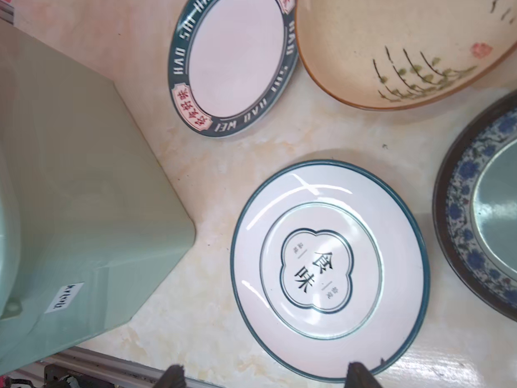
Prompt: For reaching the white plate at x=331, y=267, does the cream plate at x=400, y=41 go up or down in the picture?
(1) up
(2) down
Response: 2

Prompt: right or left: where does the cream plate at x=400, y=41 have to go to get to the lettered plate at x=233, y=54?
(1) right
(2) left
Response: 2

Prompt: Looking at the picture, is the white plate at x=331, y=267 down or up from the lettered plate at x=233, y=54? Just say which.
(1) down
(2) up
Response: 1

